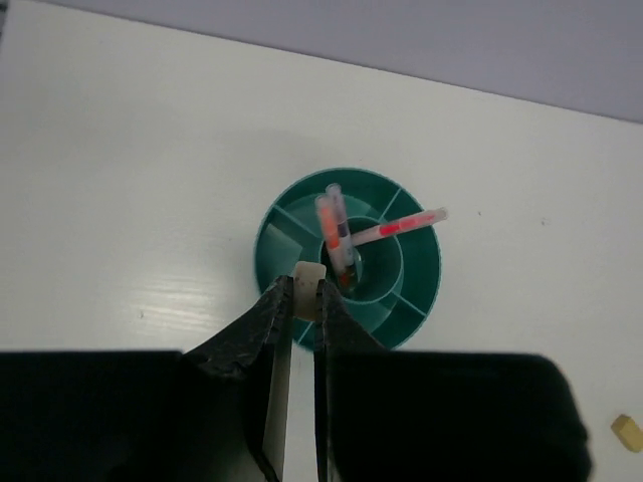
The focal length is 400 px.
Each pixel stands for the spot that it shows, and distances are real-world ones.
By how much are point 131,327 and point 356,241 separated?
21.8 cm

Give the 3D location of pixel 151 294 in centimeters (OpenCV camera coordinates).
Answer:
(-15.6, 4.6, 35.9)

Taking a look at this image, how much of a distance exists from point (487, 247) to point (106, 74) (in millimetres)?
427

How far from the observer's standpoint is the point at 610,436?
0.43m

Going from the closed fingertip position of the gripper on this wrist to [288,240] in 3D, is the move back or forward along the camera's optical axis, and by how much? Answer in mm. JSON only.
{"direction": "forward", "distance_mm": 209}

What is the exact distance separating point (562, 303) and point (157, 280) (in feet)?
1.42

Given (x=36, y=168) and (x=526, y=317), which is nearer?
(x=36, y=168)

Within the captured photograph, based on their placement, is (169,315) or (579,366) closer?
(169,315)

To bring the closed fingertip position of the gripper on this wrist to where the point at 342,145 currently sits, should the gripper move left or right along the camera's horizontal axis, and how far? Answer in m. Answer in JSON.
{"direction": "right", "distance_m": 0.028}

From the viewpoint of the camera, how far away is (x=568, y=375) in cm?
43.2

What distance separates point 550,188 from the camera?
0.46 metres

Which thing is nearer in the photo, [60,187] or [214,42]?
[60,187]

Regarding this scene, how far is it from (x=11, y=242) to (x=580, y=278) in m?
0.58

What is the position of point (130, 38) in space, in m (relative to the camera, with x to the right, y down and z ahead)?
(-0.189, -0.203, 0.385)

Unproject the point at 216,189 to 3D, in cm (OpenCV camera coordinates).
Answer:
(-10.2, -5.4, 38.3)

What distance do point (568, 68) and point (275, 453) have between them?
0.48m

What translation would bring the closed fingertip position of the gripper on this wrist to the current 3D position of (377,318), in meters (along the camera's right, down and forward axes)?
(0.056, 0.050, 0.207)

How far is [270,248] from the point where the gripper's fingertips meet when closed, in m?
0.20

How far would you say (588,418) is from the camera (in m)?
0.43

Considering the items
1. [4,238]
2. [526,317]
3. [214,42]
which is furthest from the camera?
[526,317]

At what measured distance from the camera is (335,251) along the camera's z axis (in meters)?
0.28

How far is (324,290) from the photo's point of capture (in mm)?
130

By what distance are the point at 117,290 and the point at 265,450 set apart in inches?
13.16

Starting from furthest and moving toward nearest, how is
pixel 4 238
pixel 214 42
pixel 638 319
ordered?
pixel 638 319
pixel 214 42
pixel 4 238

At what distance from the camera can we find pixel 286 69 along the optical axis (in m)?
0.41

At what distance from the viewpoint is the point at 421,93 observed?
0.44 metres

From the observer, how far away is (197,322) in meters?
0.36
